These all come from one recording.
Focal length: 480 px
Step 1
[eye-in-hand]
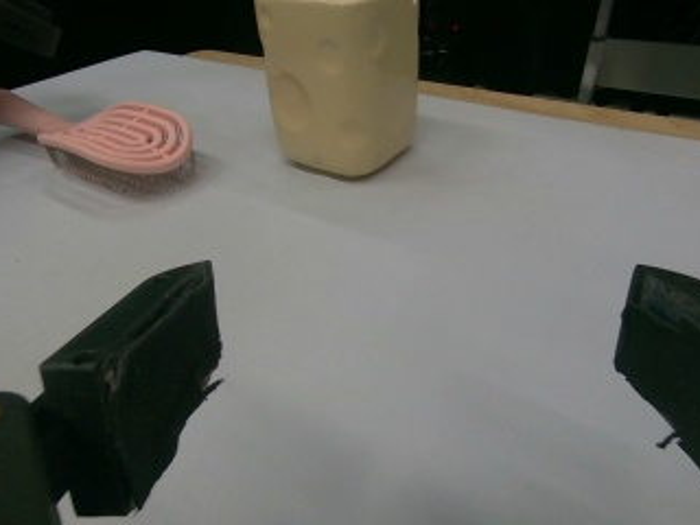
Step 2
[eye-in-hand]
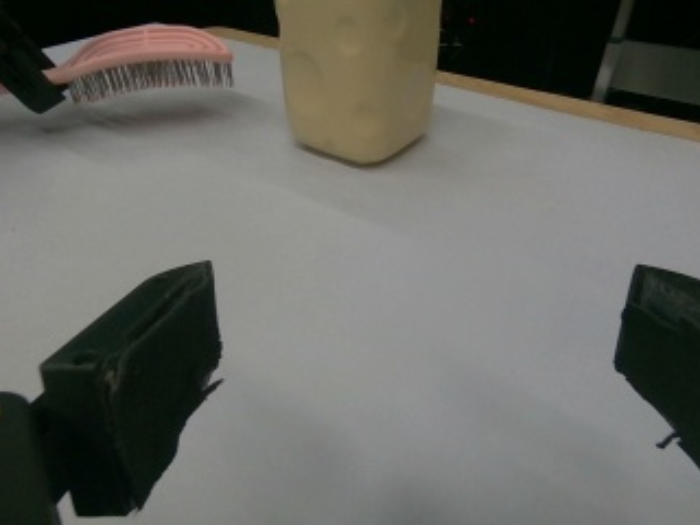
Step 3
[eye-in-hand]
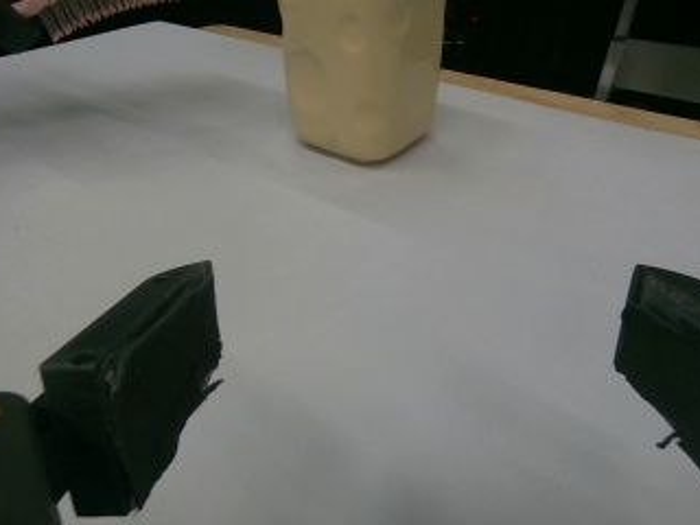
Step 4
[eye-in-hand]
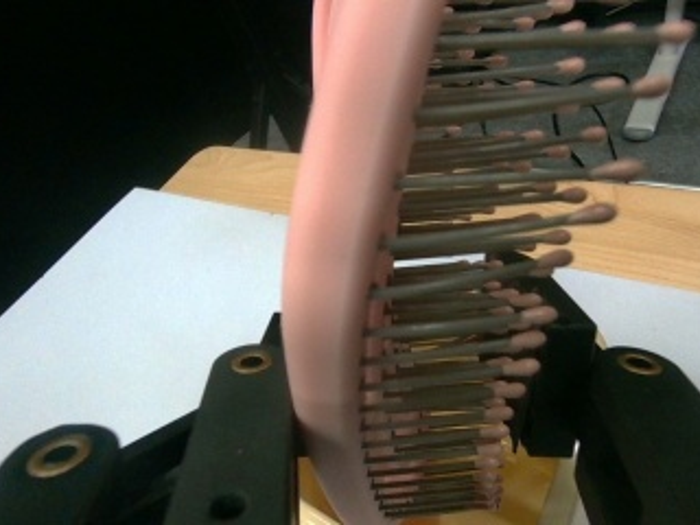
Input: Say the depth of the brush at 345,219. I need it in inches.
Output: 2.0 inches
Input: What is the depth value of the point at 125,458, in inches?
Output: 2.4 inches
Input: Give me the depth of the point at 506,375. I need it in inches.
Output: 2.8 inches
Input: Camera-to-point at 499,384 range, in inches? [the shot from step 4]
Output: 2.8 inches
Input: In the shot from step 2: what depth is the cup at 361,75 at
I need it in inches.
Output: 10.7 inches
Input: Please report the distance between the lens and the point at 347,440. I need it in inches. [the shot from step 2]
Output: 6.4 inches
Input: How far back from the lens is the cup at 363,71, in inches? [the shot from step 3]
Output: 10.6 inches
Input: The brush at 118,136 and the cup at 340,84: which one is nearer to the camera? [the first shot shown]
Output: The cup
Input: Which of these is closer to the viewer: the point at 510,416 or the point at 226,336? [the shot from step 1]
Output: The point at 510,416
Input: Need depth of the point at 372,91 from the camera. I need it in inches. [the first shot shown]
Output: 11.3 inches
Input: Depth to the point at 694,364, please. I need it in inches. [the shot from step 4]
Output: 8.3 inches
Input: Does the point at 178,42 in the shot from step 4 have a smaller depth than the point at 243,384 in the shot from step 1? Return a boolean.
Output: False
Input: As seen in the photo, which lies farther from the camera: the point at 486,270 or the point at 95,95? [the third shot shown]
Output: The point at 95,95
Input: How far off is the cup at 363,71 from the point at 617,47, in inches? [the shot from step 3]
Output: 59.4 inches
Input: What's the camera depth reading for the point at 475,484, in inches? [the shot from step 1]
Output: 6.1 inches
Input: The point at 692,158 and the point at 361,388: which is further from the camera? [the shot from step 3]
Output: The point at 692,158
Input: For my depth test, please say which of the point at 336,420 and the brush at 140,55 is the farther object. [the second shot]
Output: The brush at 140,55
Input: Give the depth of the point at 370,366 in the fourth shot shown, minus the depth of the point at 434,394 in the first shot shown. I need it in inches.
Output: -4.8 inches
